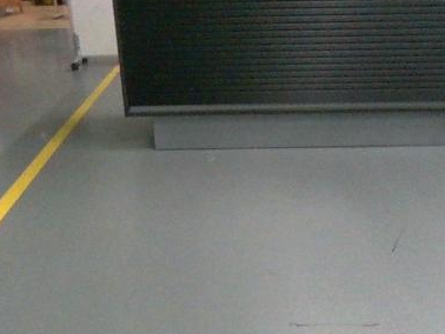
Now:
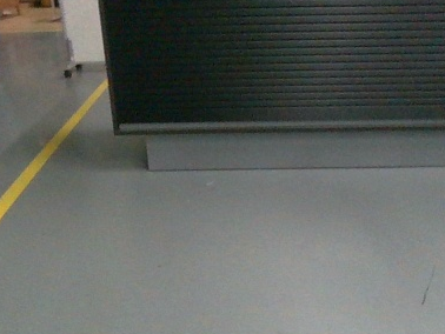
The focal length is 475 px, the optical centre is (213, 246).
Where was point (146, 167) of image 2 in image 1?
[153, 147]
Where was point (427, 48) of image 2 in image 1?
[404, 38]
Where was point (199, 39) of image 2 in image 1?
[202, 30]
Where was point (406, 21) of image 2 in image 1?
[385, 14]
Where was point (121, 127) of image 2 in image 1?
[131, 109]
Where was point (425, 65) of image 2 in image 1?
[403, 53]
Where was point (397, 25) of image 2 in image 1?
[377, 17]
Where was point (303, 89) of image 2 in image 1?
[294, 75]
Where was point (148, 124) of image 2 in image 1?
[156, 106]
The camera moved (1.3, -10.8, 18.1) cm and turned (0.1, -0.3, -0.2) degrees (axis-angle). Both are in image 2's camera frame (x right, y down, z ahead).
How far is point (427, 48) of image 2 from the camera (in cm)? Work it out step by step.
Same point in image 1: (404, 38)
Lens distortion: small
Without the rotation = (404, 38) rotated by (-0.1, 0.3, 0.2) degrees = (407, 39)
Disparity in x = 407 - 427 = -20 px
Pixels from centre = 407 - 213 = 194 px
Depth = (focal length * move right - pixels from centre * move ahead) / disparity = (475 * 1.3 - 194 * 18.1) / (-20) = (617.5 - 3511.4) / (-20) = -2893.9 / (-20) = 144.7 cm
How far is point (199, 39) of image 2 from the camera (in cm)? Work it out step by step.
Same point in image 1: (202, 30)
Lens distortion: small
Without the rotation = (202, 30) rotated by (-0.1, 0.3, 0.2) degrees = (205, 31)
Disparity in y = 31 - 39 = -8 px, too small to triangulate
Depth by eye ~ 142.4 cm
